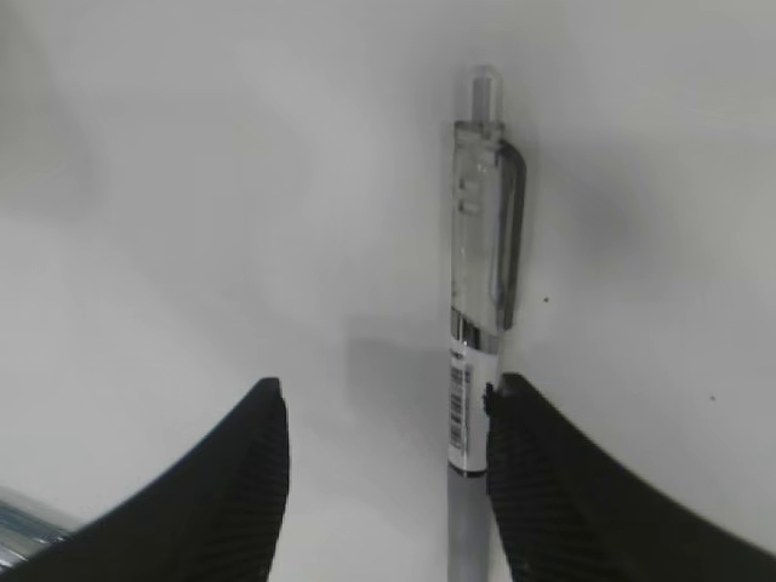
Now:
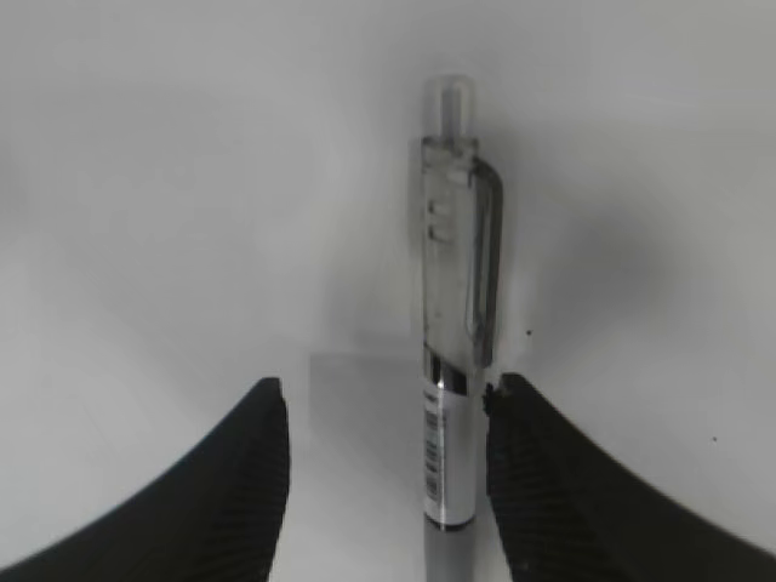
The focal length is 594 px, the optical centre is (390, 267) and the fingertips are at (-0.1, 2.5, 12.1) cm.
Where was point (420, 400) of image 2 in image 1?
[446, 358]
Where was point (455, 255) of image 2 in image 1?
[481, 227]
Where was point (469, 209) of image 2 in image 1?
[495, 185]
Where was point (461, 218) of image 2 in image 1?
[488, 194]
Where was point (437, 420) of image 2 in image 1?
[461, 375]
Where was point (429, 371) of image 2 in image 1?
[455, 331]
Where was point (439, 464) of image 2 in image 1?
[463, 415]
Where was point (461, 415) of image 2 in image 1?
[483, 370]
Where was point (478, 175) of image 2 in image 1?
[504, 155]
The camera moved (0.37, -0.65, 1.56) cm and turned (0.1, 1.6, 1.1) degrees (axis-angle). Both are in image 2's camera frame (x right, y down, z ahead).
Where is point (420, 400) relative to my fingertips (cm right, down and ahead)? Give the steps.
Same point in image 1: (446, 358)
Lens distortion: small
Corrected for the turn = (446, 358) rotated by (-0.1, -1.6, -1.1) degrees = (431, 358)
Shift in y = 358 - 400 = -42 px
Pixels from centre = 358 - 267 = 91 px
Depth = (focal length · move down - pixels from centre · move ahead) / shift = (594 · (-0.65) - 91 · 1.56) / (-42) = (-386.1 - 141.96) / (-42) = -528.06 / (-42) = 12.6 cm
Right of the camera = (x - centre x) · depth / focal length = (420 - 390) · 12.6 / 594 = 0.6 cm
Down from the camera = (y - centre y) · depth / focal length = (400 - 267) · 12.6 / 594 = 2.8 cm
From the fingertips = (right, down, depth) - fingertips = (0.6, 2.8, 12.6) - (-0.1, 2.5, 12.1) = (0.7, 0.3, 0.5) cm
Would closing now pinch that exact spot? yes
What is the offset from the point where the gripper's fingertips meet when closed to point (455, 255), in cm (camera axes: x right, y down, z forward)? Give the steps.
Same point in image 1: (481, 227)
Lens distortion: small
Corrected for the turn = (481, 227) rotated by (-0.1, -1.6, -1.1) degrees = (463, 227)
Shift in y = 227 - 255 = -28 px
Pixels from centre = 227 - 267 = -40 px
Depth = (focal length · move down - pixels from centre · move ahead) / shift = (594 · (-0.65) - (-40) · 1.56) / (-28) = (-386.1 - (-62.4)) / (-28) = -323.7 / (-28) = 11.6 cm
Right of the camera = (x - centre x) · depth / focal length = (455 - 390) · 11.6 / 594 = 1.3 cm
Down from the camera = (y - centre y) · depth / focal length = (255 - 267) · 11.6 / 594 = -0.2 cm
From the fingertips = (right, down, depth) - fingertips = (1.3, -0.2, 11.6) - (-0.1, 2.5, 12.1) = (1.4, -2.7, -0.5) cm
Would closing now pinch that exact spot? no
